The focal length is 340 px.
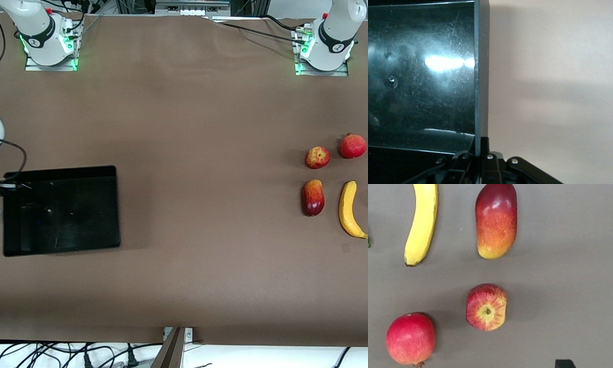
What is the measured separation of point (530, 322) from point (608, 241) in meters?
0.188

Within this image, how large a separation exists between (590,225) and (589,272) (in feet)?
0.259

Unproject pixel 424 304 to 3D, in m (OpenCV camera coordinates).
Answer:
(-0.111, 0.047, 0.573)

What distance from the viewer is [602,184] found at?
529 millimetres

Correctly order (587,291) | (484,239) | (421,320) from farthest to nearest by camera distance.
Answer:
(587,291), (421,320), (484,239)

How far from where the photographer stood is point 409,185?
0.517 m

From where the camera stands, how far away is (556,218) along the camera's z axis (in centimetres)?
54.2

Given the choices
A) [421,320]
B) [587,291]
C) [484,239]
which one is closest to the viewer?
[484,239]

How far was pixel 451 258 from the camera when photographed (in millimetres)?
554

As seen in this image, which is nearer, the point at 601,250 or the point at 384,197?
the point at 384,197

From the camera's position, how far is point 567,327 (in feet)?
1.954

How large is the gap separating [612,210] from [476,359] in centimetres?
33.8

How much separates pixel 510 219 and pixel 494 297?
4.70 inches

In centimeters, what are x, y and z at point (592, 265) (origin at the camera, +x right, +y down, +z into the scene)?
(16.8, -1.8, 56.7)

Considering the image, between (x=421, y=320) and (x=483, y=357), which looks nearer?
(x=421, y=320)

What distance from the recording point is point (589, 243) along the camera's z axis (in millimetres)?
556

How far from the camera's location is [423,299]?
1.873 ft

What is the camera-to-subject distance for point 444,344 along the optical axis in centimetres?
59.5

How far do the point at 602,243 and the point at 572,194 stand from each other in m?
0.095

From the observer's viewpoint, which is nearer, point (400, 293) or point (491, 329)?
point (491, 329)

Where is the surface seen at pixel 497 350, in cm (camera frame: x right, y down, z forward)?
(1.2, 12.6, 60.2)

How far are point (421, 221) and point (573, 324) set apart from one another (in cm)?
30.8

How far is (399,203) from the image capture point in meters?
0.525
